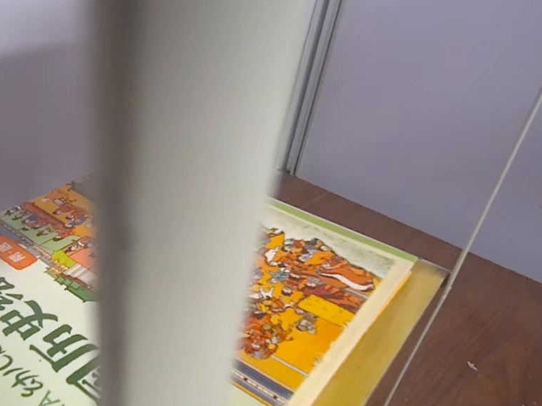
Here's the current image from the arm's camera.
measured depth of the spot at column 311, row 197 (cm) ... 74.4
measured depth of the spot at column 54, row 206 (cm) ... 25.3
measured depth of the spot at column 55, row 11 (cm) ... 42.2
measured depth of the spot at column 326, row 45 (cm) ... 80.1
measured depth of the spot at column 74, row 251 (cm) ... 22.0
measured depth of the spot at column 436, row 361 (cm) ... 49.7
